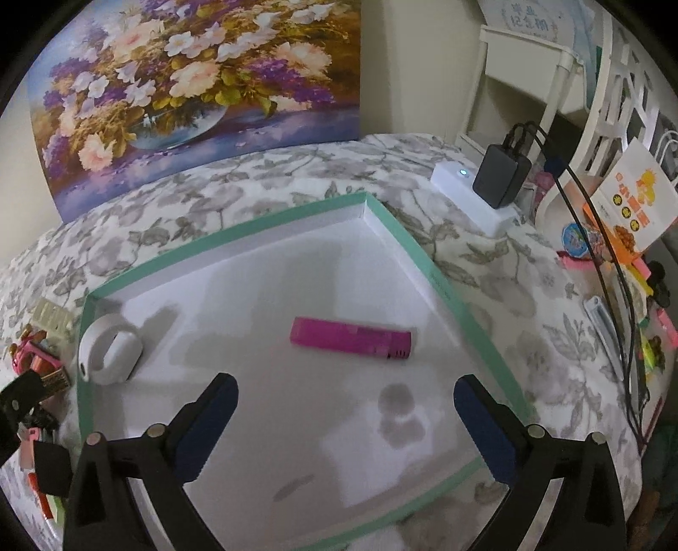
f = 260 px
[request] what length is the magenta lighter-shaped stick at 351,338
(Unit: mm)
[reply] 80 millimeters
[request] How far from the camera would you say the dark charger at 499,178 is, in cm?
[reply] 21.2 centimeters
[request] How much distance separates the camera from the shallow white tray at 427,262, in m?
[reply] 0.188 meters
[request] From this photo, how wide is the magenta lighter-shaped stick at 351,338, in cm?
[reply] 2.0 centimeters
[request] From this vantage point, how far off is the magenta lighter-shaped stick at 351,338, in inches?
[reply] 6.6 inches
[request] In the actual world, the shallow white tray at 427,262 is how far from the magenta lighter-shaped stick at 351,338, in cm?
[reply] 8.1 centimeters
